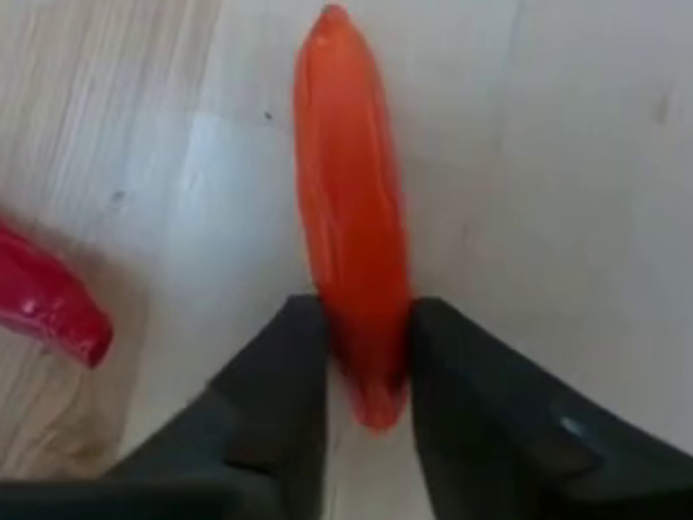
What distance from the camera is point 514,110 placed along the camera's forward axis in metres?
0.105

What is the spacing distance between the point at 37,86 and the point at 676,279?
98mm

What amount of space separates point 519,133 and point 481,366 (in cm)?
3.9

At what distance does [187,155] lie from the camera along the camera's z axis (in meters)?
0.105

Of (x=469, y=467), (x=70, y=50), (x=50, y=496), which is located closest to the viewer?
(x=50, y=496)

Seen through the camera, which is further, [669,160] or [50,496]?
[669,160]

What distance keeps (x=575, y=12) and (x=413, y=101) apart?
0.026 meters

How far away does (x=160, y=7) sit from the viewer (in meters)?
0.102

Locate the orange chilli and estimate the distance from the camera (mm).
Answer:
(350, 236), 99 mm

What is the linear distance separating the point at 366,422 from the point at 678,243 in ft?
0.171

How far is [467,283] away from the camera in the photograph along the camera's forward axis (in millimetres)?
108

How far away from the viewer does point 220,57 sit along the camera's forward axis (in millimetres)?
103

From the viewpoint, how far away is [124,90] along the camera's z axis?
10.3 cm

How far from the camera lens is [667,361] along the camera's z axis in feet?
0.361

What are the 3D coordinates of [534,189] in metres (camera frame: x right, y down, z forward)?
(0.027, -0.010, 0.107)

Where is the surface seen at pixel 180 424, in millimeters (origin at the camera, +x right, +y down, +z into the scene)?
(-16, 15, 69)

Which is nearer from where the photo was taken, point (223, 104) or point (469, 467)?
point (469, 467)

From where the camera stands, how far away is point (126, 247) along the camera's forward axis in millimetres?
106
